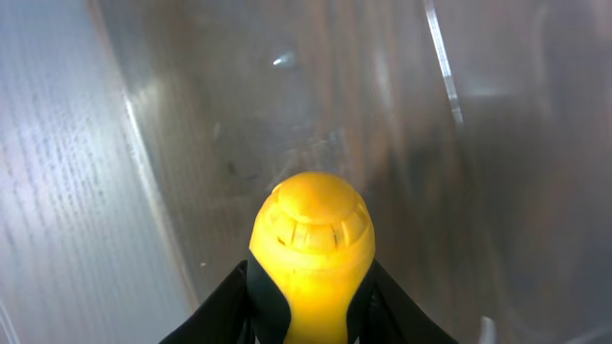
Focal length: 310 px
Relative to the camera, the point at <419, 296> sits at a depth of 6.9 inches.
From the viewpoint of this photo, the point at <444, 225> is 6.9 inches away.
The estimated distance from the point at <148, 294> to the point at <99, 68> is 4.6 inches.
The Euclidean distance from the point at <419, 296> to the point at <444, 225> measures 1.7 inches.
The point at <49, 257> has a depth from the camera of 6.0 inches.
